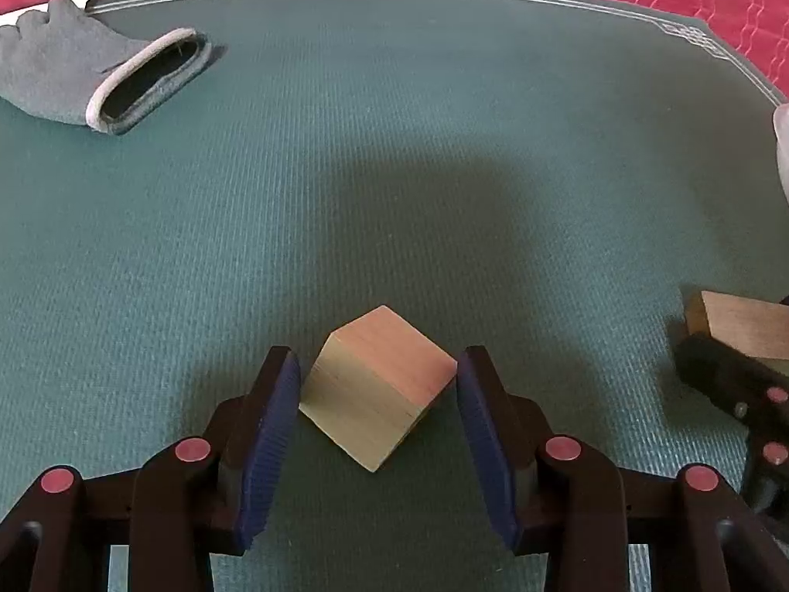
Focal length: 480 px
Compared to the grey knitted glove, does the wooden cube located at (x=380, y=387) lie to the left or the right in this wrist-camera image? Format: JSON Answer: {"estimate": "right"}
Looking at the gripper camera image, is the wooden cube located at (x=380, y=387) narrower than 0.6 in? Format: JSON Answer: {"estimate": false}
With respect to the image's vertical axis, is the grey knitted glove displaced down or up from the wooden cube located at (x=380, y=387)? Format: JSON Answer: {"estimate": "up"}
To get to the grey knitted glove, which way along the depth axis does the wooden cube located at (x=380, y=387) move, closer to the camera or farther from it? Format: JSON Answer: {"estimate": "farther"}
